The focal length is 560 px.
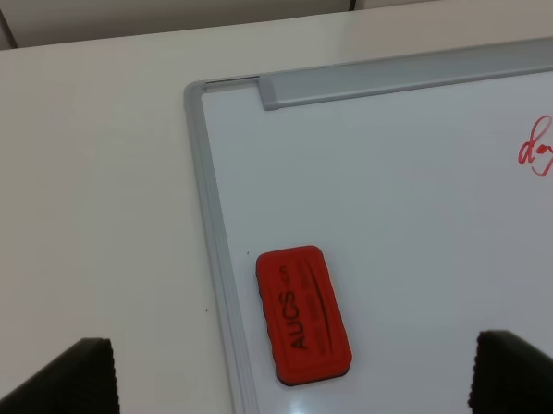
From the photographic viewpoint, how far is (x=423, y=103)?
1.928 ft

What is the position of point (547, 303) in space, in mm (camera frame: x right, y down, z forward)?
(223, 80, 469)

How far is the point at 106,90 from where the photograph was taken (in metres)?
0.58

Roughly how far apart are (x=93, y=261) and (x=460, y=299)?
12.07 inches

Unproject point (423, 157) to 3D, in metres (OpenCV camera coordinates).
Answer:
(0.143, -0.048, 0.549)

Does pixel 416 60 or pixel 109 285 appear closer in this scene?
pixel 109 285

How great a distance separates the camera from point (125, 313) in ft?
1.48

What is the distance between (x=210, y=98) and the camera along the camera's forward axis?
22.86 inches

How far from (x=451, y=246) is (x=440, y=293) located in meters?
0.05

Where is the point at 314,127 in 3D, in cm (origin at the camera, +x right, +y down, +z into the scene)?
(3.9, -8.1, 56.6)

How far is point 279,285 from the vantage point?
1.468ft

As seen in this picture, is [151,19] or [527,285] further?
[151,19]

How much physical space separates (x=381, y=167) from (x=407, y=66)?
139mm

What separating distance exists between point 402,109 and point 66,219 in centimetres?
34.5

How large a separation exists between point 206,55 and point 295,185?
0.19 metres

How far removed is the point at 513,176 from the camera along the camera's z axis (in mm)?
539

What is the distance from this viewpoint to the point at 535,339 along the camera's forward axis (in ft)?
1.48

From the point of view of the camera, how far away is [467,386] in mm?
427

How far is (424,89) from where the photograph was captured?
0.60m

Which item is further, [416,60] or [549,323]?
[416,60]

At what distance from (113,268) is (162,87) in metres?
0.21
